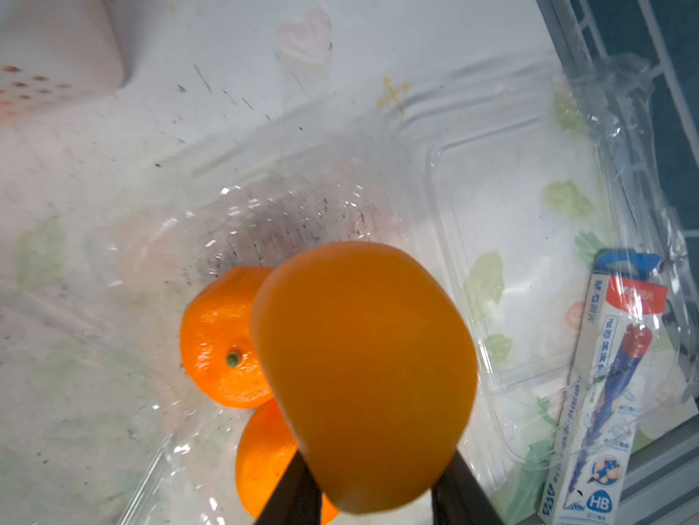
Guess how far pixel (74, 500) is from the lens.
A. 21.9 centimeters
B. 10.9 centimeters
A. 21.9 centimeters

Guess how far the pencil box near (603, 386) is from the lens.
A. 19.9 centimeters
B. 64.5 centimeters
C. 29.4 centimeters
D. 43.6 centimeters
A. 19.9 centimeters

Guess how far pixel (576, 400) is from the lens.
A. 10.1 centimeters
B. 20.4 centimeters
B. 20.4 centimeters

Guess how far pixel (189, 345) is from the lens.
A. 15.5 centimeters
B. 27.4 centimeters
A. 15.5 centimeters

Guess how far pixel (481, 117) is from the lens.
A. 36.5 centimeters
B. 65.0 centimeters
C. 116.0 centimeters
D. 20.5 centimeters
D. 20.5 centimeters

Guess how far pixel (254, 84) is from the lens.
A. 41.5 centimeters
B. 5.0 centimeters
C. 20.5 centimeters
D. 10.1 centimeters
C. 20.5 centimeters

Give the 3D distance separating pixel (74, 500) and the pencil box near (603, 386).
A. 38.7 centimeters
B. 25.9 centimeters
A. 38.7 centimeters

